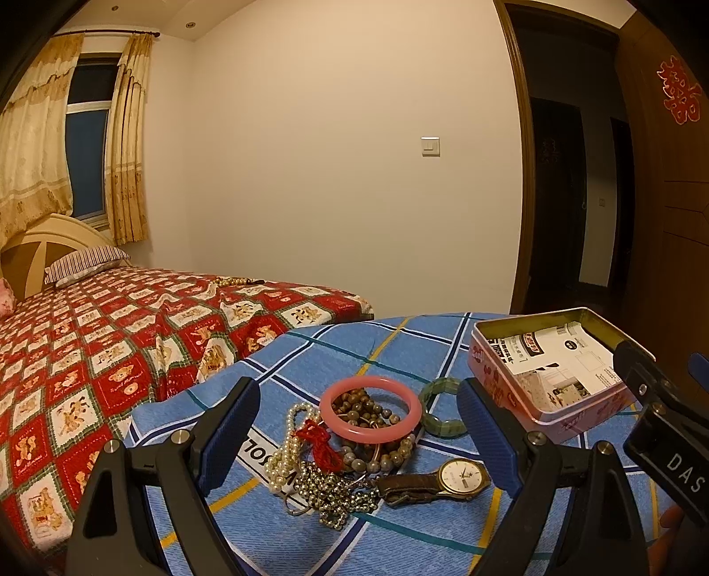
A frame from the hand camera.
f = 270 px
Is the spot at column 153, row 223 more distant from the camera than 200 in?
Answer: No
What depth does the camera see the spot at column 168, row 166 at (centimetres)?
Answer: 160.0 cm
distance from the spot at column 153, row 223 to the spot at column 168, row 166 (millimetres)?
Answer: 482 mm
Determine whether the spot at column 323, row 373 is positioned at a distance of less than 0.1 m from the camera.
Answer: No
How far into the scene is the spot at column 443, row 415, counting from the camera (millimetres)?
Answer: 223 mm
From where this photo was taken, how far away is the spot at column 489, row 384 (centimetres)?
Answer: 23.3 cm
